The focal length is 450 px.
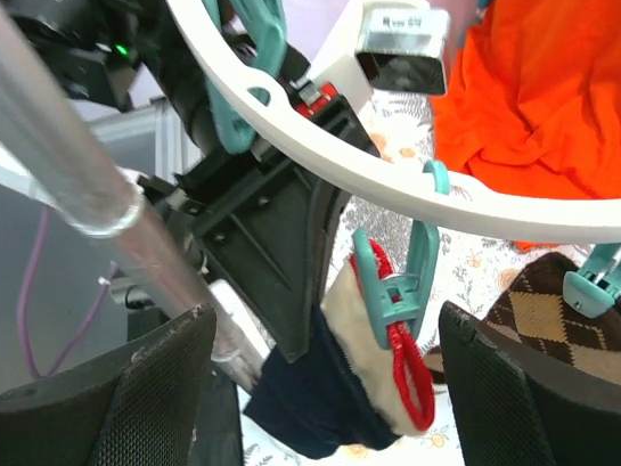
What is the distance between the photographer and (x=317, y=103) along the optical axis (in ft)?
0.680

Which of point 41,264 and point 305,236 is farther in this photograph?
point 41,264

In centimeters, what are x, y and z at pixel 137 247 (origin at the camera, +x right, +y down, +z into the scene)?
(-5.6, 0.5, 14.8)

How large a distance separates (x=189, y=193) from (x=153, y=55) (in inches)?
3.38

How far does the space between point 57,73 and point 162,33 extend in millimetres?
69

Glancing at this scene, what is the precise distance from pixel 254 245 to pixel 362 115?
50.2 centimetres

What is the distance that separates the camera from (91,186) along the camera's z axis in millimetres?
125

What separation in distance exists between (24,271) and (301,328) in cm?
55.4

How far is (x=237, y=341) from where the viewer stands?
24.3 cm

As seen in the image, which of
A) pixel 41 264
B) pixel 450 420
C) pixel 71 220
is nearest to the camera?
pixel 71 220

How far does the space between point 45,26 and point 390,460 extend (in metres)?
0.439

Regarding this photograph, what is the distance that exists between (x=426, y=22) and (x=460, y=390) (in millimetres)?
163

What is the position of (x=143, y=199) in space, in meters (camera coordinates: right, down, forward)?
(-0.053, -0.010, 0.145)

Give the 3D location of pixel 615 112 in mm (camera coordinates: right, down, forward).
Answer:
(362, -143, 517)

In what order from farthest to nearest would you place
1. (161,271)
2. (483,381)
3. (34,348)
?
(34,348) > (161,271) > (483,381)

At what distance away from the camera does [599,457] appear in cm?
5.7

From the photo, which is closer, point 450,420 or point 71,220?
point 71,220

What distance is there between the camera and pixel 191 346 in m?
0.124

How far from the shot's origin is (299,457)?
44.3 centimetres

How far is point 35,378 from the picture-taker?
0.524 m

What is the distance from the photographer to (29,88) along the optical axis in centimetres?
10.1

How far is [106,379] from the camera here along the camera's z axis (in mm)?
83

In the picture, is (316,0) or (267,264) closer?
(267,264)
